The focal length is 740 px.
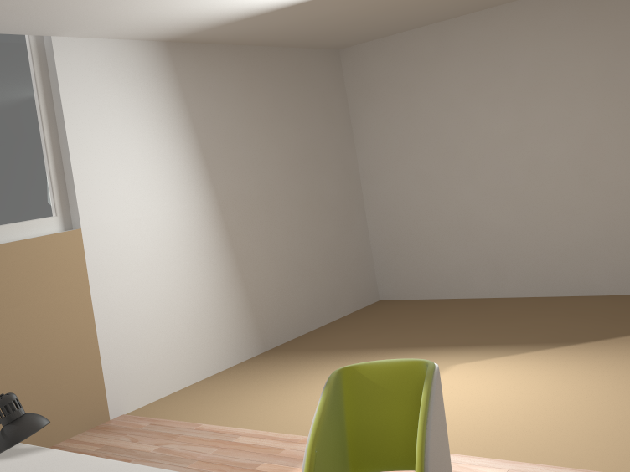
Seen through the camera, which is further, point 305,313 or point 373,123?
point 373,123

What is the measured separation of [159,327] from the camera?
555cm

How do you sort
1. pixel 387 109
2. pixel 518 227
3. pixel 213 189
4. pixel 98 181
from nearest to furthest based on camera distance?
pixel 98 181, pixel 213 189, pixel 518 227, pixel 387 109

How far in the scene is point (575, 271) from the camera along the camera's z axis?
6.37m

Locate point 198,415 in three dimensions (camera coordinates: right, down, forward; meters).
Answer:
(-0.75, 1.15, 4.98)

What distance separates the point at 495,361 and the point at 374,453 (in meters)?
2.77

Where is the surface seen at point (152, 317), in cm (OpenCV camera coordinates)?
(-117, 58, 551)

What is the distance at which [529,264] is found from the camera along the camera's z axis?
662cm

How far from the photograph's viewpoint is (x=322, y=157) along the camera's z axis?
23.4 ft

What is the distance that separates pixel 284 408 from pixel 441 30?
12.5 feet

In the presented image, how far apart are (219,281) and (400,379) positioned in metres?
3.79

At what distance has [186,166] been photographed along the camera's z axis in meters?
5.81

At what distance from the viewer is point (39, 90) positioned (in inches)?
196

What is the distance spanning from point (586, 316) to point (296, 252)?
2538mm

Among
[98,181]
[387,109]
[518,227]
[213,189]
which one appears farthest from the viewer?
[387,109]

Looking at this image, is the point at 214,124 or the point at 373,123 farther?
the point at 373,123

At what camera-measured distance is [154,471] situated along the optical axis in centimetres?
217

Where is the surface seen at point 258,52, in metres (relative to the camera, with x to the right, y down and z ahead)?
(-0.51, -1.66, 6.54)

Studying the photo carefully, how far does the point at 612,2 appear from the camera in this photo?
5.73m

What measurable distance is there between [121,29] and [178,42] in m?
0.80

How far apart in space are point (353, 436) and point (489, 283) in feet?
15.5

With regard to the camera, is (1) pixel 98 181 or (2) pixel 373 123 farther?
(2) pixel 373 123

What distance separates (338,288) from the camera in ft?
23.7
